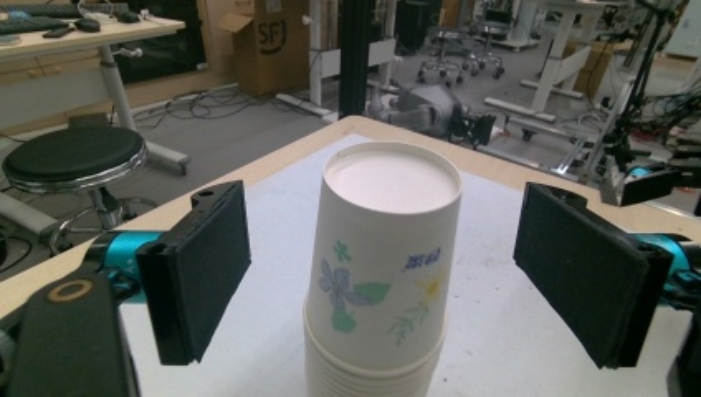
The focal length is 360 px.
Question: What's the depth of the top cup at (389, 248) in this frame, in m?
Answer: 0.12

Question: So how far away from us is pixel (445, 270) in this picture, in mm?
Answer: 142

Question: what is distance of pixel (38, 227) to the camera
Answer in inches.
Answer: 47

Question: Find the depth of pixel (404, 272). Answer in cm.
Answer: 13

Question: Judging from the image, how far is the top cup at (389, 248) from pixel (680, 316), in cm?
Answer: 35

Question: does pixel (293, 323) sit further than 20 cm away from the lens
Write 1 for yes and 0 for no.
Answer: 1

